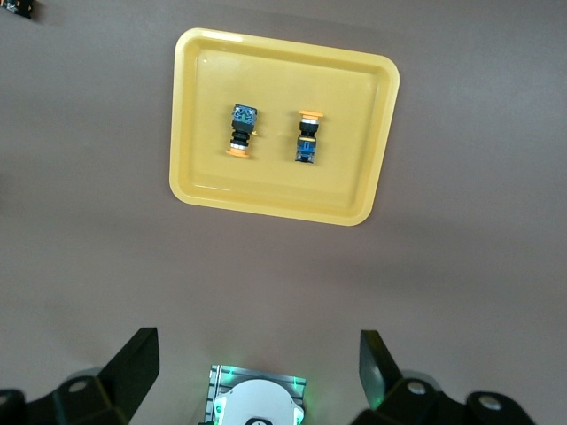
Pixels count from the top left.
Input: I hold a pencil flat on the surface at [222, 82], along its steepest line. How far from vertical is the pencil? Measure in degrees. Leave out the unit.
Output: 89
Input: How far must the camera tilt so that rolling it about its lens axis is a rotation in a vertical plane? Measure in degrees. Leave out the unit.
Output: 73
